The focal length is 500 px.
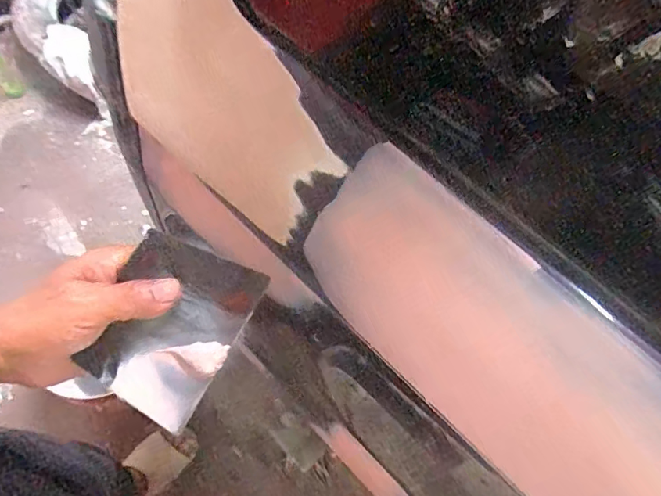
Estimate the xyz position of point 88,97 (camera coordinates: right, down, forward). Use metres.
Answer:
(-0.763, -0.475, 1.565)

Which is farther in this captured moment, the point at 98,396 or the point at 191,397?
the point at 98,396

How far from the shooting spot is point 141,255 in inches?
12.95

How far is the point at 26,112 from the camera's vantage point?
1.603 meters

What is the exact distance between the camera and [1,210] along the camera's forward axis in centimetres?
147.9

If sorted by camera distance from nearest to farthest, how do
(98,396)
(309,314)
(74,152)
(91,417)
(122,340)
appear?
(122,340) → (309,314) → (98,396) → (91,417) → (74,152)

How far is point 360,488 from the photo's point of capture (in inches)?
47.10

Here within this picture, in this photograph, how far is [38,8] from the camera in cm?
165.5

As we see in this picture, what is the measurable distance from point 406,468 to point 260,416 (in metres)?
0.755

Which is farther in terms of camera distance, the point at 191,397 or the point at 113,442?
the point at 113,442

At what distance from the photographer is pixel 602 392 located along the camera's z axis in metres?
0.266

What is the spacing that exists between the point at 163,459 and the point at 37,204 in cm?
87.5

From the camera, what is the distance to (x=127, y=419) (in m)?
1.176

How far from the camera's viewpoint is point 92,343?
0.319 meters

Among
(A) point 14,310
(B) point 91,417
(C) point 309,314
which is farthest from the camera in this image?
(B) point 91,417

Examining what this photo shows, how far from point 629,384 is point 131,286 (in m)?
0.289

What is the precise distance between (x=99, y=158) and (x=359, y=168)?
4.980 feet

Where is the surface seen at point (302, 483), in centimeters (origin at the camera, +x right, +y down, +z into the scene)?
(-6.9, 57.9, 121.7)

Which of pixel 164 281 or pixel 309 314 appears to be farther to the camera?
pixel 309 314

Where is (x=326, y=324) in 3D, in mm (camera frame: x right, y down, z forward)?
(-3, 64, 416)

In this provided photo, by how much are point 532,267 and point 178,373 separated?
23.2 cm

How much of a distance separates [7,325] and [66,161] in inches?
56.87

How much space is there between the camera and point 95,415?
1.139 m
